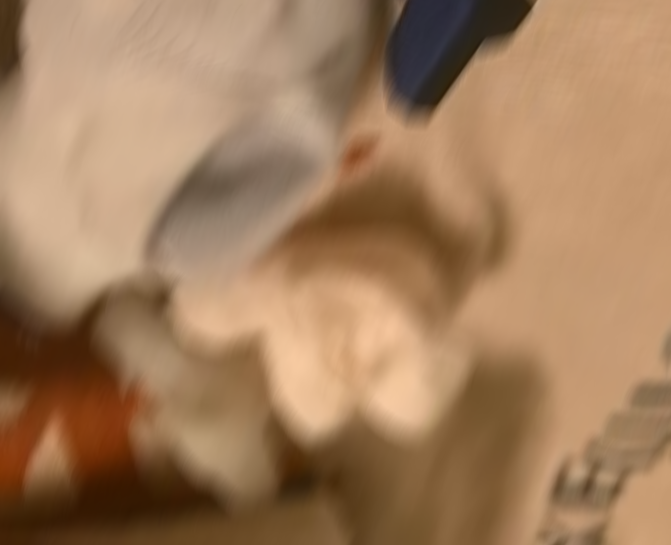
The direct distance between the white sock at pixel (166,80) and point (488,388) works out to 0.196 m.
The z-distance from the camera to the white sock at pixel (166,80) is 0.095 m.
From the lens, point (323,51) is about 0.103 m away.
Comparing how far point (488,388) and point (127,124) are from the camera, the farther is point (488,388).
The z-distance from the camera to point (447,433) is 0.259 m.
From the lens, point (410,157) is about 0.175 m away.
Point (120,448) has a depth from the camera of 0.201 m.
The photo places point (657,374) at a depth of 0.211 m.
